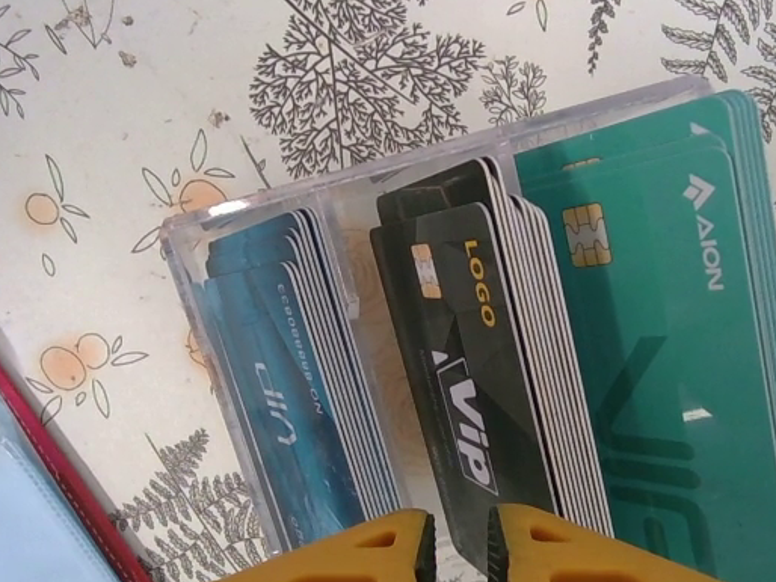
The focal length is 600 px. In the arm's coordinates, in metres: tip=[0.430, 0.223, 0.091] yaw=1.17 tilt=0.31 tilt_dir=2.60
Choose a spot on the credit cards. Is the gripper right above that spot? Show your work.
Credit cards: pixel (639, 352)
Where the gripper would land: (455, 460)
Error right in the picture: about 0.033 m
Error up in the picture: about 0.026 m
Picture right, in the arm's axes = (cos(yaw), sin(yaw)) = (cos(1.17), sin(1.17)) = (0.390, 0.921)
Picture up, in the arm's axes = (-sin(yaw), cos(yaw)) = (-0.921, 0.390)
Move = error right * picture right + error up * picture up = 0.033 * (0.390, 0.921) + 0.026 * (-0.921, 0.390) = (-0.011, 0.041) m
Goal = tip + move = (0.430, 0.223) + (-0.011, 0.041) = (0.419, 0.264) m
Length of the move = sqrt((-0.011)^2 + 0.041^2) = 0.042 m
Lined up (within 0.02 m)? 0.042 >= 0.02, so no
